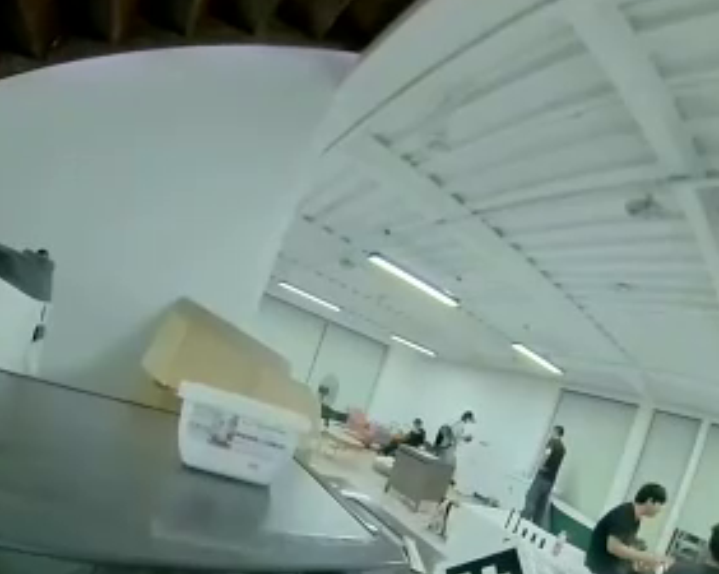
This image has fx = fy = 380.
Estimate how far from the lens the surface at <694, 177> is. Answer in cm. 152.2 centimeters.
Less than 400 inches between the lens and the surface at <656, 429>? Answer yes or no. Yes.
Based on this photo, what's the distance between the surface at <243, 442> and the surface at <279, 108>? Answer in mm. 1711 millimeters.
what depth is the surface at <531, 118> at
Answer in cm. 201.0 centimeters.
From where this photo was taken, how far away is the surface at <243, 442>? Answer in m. 0.426 meters.
